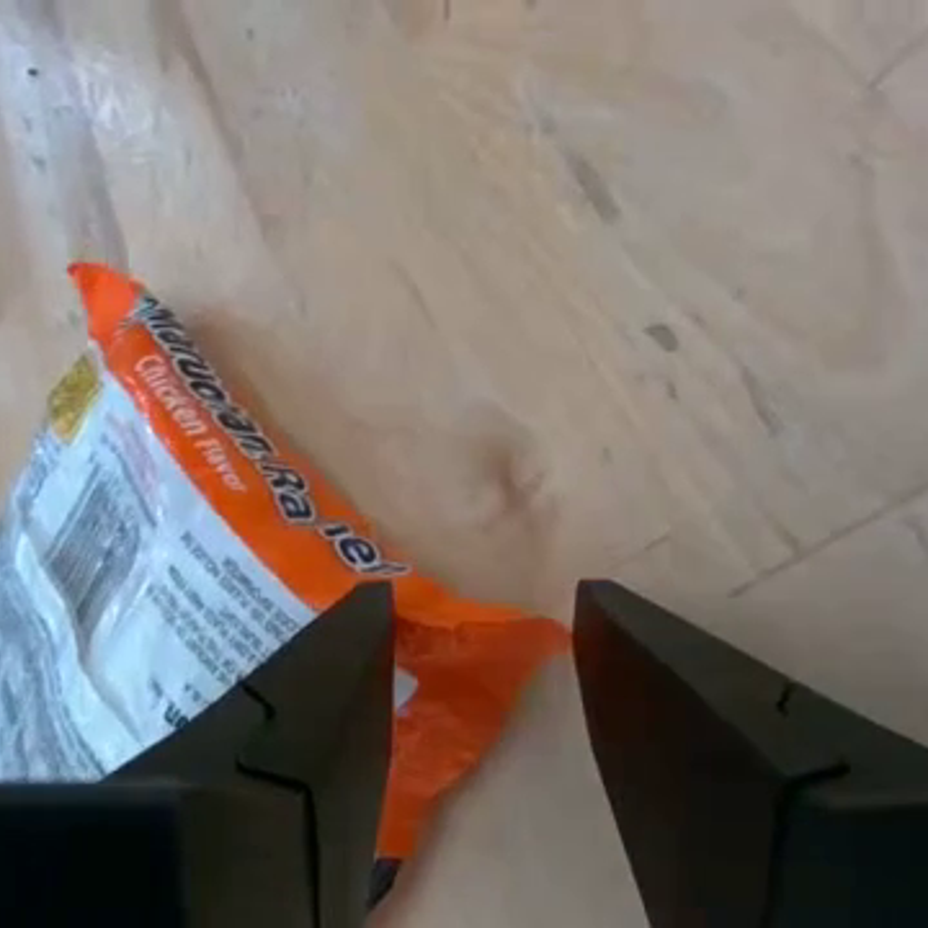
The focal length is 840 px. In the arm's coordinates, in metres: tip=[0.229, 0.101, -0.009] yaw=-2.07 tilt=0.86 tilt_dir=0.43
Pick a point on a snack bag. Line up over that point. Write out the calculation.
Snack bag: at (176, 542)
Spot straight below the gripper: (547, 607)
Error right in the picture ≈ -0.075 m
Error up in the picture ≈ 0.010 m
Picture right, in the arm's axes = (cos(yaw), sin(yaw)) = (cos(-2.07), sin(-2.07)) = (-0.479, -0.878)
Picture up, in the arm's axes = (-sin(yaw), cos(yaw)) = (0.878, -0.479)
Move = error right × picture right + error up × picture up = -0.075 × (-0.479, -0.878) + 0.010 × (0.878, -0.479) = (0.045, 0.061) m
Target = tip + move = (0.229, 0.101) + (0.045, 0.061) = (0.274, 0.162) m
Length of the move = √(0.045² + 0.061²) = 0.076 m
Lined up before the move (within 0.02 m)? 0.076 ≥ 0.02, so no
